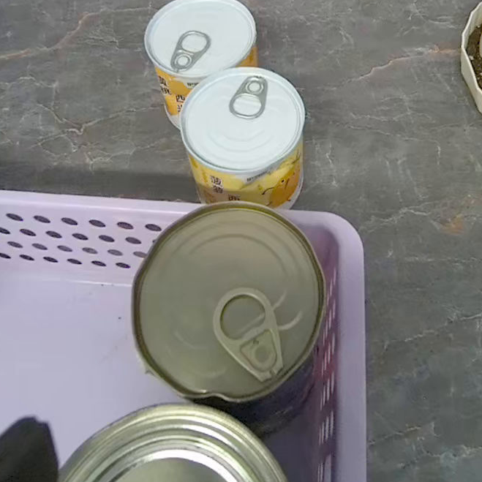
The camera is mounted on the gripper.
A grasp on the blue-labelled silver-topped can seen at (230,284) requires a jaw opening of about 0.07 meters.
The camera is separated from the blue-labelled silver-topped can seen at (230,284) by 0.19 meters.
